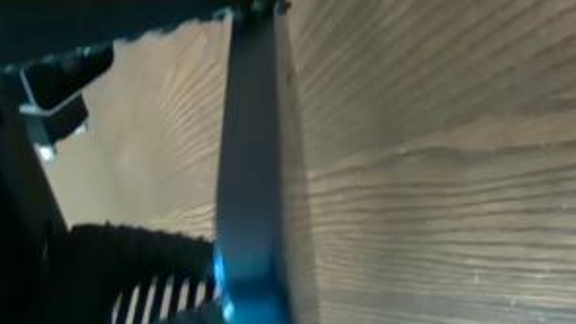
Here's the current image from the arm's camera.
Q1. The point at (x=397, y=315) vs the point at (x=573, y=147), which is nearer the lens?
A1. point at (x=573, y=147)

Q2. Depth of the point at (x=69, y=202) from the viewer (cm)?
A2. 86.3

Q3. What's the camera's distance to the point at (x=323, y=41) (cm)?
A3. 32.7

Q4. Find out if the point at (x=481, y=162) is farther than 14 centimetres from the camera
A4. Yes

Q5. how much deeper in the frame is the point at (x=450, y=202) than the point at (x=40, y=129)
I need it in cm.
A5. 6.7

Q6. Please estimate how far the point at (x=573, y=147) lies from the point at (x=323, y=41). I need it in cm.
A6. 15.3

